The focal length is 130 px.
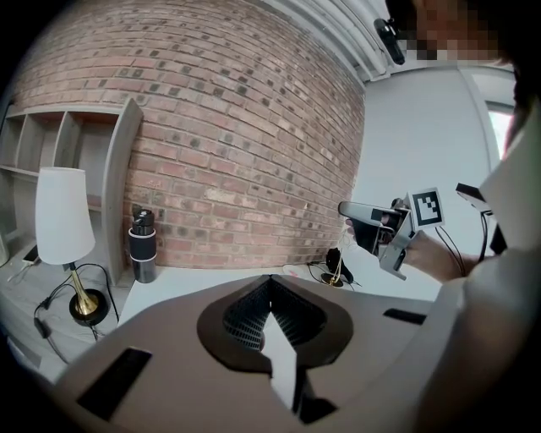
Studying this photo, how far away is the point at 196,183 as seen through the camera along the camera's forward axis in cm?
44.2

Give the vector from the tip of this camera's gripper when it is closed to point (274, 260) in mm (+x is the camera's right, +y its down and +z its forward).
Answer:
(22, 214, 614)

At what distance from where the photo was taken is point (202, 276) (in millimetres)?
479

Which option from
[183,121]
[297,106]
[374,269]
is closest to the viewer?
[183,121]

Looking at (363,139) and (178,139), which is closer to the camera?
(178,139)

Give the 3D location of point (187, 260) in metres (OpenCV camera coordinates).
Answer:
(-0.358, 0.200, 0.487)

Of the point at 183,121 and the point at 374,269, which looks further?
the point at 374,269

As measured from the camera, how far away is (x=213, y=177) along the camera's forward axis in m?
0.467

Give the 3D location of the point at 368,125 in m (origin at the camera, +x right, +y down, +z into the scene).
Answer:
(0.936, -0.843, 0.882)

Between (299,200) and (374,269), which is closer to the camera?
(299,200)

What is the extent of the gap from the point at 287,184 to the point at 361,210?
0.481 metres

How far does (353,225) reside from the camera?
25.0cm

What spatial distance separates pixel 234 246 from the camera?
0.583 m

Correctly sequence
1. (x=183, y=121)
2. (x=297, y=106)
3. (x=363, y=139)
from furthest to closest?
(x=363, y=139) → (x=297, y=106) → (x=183, y=121)

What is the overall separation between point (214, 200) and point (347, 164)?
959 millimetres

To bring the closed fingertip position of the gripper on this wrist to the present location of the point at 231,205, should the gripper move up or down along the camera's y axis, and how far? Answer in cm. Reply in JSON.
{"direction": "up", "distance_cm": 9.3}

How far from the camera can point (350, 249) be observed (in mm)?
948

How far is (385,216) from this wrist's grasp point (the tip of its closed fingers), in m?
0.200

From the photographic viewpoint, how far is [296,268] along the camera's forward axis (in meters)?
0.770

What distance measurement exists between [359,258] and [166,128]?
54.74 inches

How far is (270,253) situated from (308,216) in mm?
322

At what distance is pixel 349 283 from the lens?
0.702 meters

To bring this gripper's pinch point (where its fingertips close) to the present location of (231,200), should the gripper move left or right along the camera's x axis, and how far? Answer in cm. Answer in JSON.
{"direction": "left", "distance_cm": 16.7}

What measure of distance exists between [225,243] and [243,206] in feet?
0.606

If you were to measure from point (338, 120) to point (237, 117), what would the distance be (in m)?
0.734

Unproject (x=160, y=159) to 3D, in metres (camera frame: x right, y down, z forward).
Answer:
(-0.390, -0.198, 0.355)

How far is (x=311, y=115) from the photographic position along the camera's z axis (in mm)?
608
